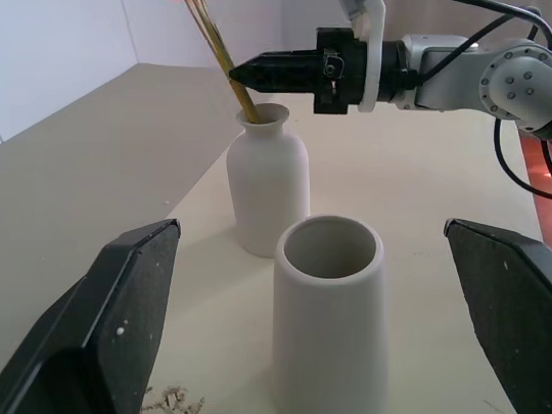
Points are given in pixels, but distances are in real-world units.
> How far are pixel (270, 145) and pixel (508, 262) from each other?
About 266 millimetres, straight-line.
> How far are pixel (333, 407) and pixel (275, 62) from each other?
About 243 millimetres, straight-line.
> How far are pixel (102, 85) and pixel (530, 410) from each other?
About 919 millimetres, straight-line.
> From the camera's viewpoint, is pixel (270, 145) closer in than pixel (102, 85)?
Yep
